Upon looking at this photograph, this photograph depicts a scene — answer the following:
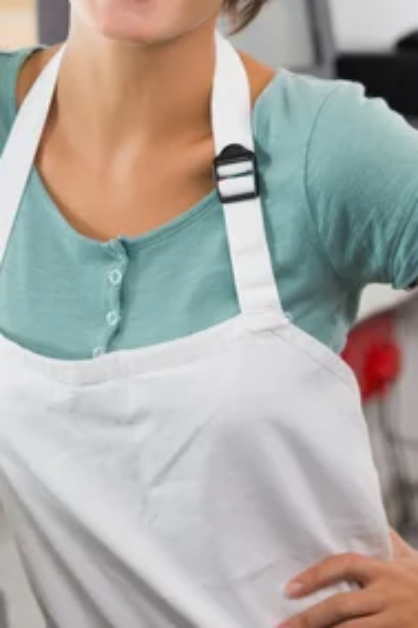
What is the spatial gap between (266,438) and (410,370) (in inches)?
76.9

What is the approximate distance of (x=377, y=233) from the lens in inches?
51.0

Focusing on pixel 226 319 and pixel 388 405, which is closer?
pixel 226 319

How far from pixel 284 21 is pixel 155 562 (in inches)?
66.8

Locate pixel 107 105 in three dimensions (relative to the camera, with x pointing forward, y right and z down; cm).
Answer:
(135, -8, -17)

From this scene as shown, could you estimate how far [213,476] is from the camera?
4.33ft

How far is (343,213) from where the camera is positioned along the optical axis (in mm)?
1298

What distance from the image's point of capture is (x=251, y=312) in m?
1.30

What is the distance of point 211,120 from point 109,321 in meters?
0.18

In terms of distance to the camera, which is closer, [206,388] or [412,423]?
[206,388]

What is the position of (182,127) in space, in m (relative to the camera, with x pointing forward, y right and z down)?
(1.36, -0.02, -0.15)

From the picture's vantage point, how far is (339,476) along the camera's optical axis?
53.4 inches

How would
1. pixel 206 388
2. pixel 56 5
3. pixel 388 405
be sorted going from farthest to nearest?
pixel 388 405, pixel 56 5, pixel 206 388

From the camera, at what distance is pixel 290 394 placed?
1.32 m

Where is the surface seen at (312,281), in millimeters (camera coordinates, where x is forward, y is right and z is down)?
(1330, 81, -25)

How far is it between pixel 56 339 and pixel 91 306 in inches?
1.5

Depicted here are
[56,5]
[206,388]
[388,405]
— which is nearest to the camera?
[206,388]

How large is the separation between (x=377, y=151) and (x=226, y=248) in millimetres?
139

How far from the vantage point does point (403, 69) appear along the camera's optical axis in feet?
9.82

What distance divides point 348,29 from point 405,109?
32cm

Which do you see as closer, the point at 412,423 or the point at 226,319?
the point at 226,319

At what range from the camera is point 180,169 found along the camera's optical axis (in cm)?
135

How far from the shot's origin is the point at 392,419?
128 inches
